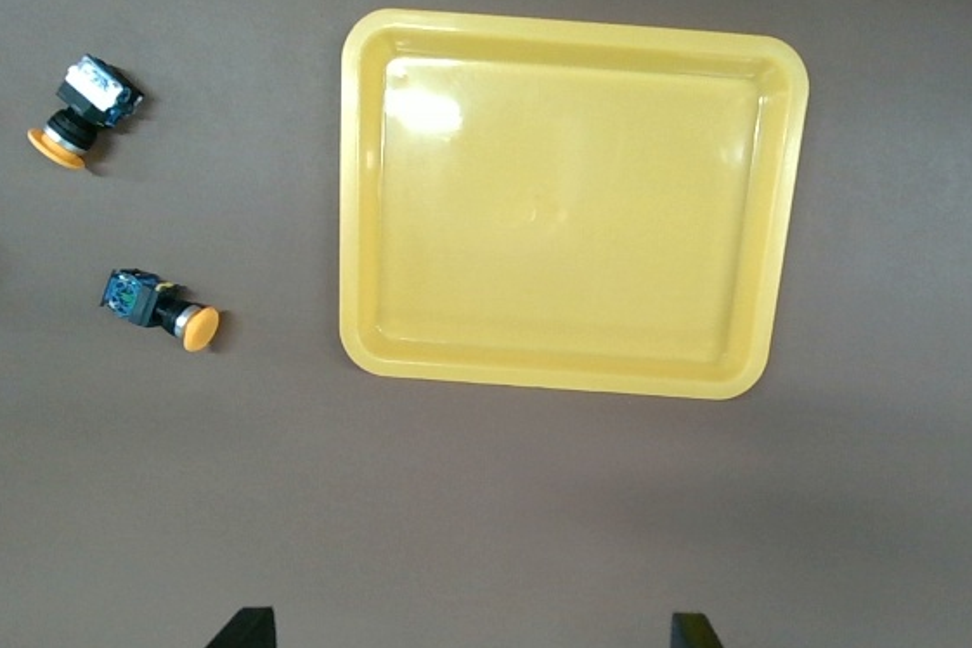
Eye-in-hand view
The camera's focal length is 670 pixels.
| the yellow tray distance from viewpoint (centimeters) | 51.9 |
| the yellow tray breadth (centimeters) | 33.4 |
